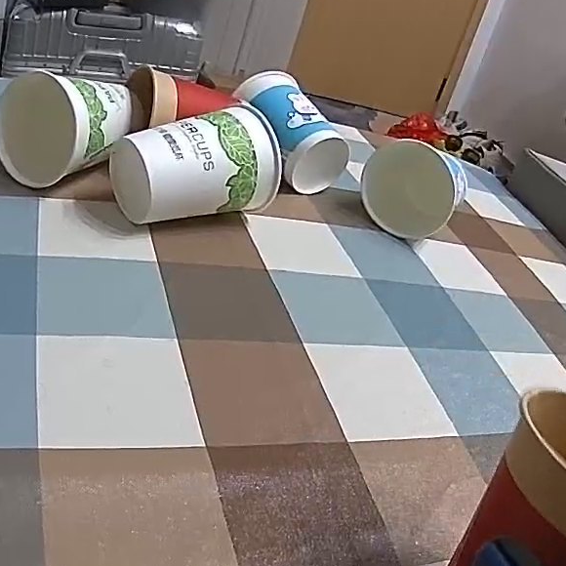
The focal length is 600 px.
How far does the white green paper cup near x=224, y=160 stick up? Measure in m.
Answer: It stands 0.061 meters high.
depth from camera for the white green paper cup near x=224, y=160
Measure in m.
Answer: Somewhere near 0.321 meters.
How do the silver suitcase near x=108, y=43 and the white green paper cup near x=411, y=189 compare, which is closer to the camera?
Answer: The white green paper cup is closer.
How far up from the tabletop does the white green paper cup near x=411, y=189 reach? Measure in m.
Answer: It's 0.064 meters tall.
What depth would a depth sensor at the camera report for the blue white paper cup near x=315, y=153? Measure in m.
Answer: Roughly 0.402 meters.
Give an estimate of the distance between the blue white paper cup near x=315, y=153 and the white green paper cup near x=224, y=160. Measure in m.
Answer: It's about 0.111 meters.
